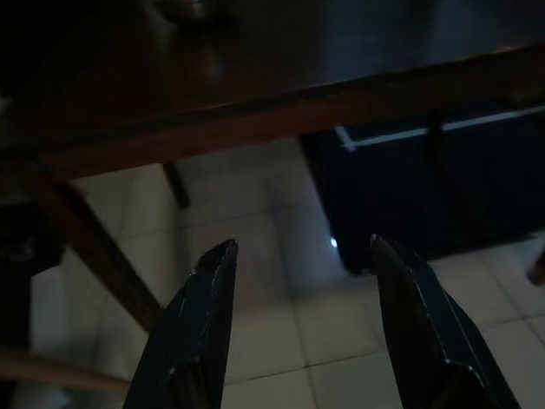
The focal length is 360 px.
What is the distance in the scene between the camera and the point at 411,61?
429mm

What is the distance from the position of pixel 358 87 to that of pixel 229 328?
38.3 cm

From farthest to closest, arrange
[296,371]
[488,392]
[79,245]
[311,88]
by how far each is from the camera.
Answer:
[296,371], [79,245], [311,88], [488,392]

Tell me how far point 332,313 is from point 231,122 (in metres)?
0.647

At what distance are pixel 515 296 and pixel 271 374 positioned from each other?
2.100 feet

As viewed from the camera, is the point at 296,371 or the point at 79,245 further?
the point at 296,371

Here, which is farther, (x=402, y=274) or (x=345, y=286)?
(x=345, y=286)

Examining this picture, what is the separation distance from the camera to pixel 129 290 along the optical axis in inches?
25.72

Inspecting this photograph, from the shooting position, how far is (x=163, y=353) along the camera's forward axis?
6.8 centimetres

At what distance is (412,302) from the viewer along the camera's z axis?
0.263ft

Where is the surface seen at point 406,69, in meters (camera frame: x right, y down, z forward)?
(0.159, -0.161, 0.419)

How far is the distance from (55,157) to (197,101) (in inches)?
7.24

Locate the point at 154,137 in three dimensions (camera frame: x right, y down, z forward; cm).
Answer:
(-14.5, -8.2, 43.7)

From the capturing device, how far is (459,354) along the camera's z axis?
0.065 metres

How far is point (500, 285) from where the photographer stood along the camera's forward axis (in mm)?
909

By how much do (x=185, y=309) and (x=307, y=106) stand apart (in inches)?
15.23

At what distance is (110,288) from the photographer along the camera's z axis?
63.4cm

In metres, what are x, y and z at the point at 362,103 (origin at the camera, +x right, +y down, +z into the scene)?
(0.111, -0.124, 0.437)

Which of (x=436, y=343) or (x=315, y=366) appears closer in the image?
(x=436, y=343)

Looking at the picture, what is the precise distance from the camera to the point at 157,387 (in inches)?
2.42

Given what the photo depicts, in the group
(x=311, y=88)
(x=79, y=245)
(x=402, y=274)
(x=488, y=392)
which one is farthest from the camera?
(x=79, y=245)

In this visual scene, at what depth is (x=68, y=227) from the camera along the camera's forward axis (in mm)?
514
